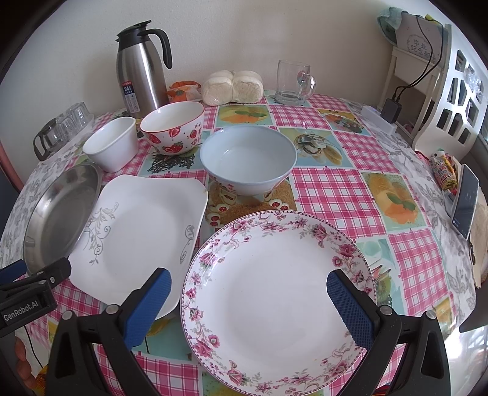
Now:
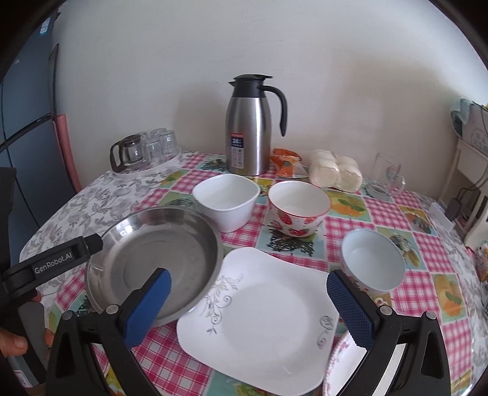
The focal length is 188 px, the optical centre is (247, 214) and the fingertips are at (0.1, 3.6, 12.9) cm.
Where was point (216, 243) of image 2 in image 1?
[97, 182]
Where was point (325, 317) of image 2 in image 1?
[189, 227]
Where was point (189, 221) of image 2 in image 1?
[83, 173]
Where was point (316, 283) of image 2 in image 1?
[182, 193]
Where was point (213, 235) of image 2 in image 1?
[97, 176]
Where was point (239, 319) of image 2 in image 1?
[115, 245]
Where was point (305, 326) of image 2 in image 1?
[173, 240]
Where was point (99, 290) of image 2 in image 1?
[32, 260]
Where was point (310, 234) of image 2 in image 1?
[190, 148]
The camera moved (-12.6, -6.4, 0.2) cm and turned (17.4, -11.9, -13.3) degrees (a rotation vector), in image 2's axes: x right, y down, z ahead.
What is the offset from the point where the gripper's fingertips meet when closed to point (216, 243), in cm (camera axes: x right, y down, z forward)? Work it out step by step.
Match in image 1: (97, 182)
Lens distortion: too large to triangulate
Depth ≈ 27.0 cm
Right of the camera = (x − centre x) × depth / focal length = (216 − 247) × 27.0 / 188 = -4.5 cm
Down from the camera = (y − centre y) × depth / focal length = (243 − 214) × 27.0 / 188 = 4.2 cm
From the fingertips = (right, down, depth) − fingertips = (-4.5, 4.2, 27.0) − (0.1, 3.6, 12.9) = (-4.6, 0.6, 14.1) cm
Between the fingers? no
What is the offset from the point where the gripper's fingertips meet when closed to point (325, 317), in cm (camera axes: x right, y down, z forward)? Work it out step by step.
Match in image 1: (189, 227)
Lens distortion: too large to triangulate
Depth ≈ 19.1 cm
Right of the camera ≈ 9.6 cm
Down from the camera ≈ 12.6 cm
From the fingertips = (right, down, depth) − fingertips = (9.6, 12.6, 19.1) − (0.1, 3.6, 12.9) = (9.5, 9.0, 6.2) cm
Between the fingers? no
